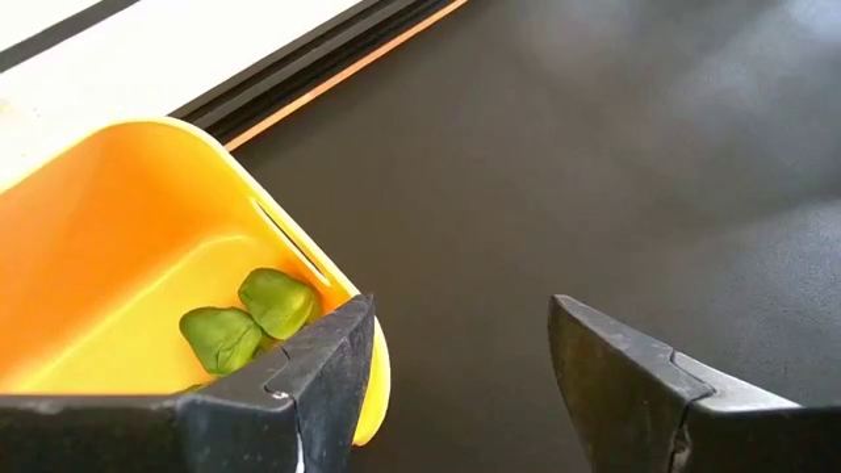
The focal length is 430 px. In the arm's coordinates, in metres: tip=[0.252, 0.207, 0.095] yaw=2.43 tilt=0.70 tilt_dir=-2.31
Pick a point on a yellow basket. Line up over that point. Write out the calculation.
Yellow basket: at (120, 224)
Spot straight below the gripper: (440, 353)
Gap right in the image ≈ -0.141 m
Gap up in the image ≈ 0.050 m
Image right, in the arm's axes = (cos(yaw), sin(yaw)) = (cos(2.43), sin(2.43)) = (-0.757, 0.653)
Image up, in the arm's axes = (-sin(yaw), cos(yaw)) = (-0.653, -0.757)
Move = gap right · image right + gap up · image up = -0.141 · (-0.757, 0.653) + 0.050 · (-0.653, -0.757) = (0.074, -0.130) m
Goal = tip + move = (0.252, 0.207) + (0.074, -0.130) = (0.326, 0.077) m
Length of the move = √(0.074² + (-0.130)²) = 0.150 m
Lined up to begin with (within 0.02 m)? 0.150 ≥ 0.02, so no
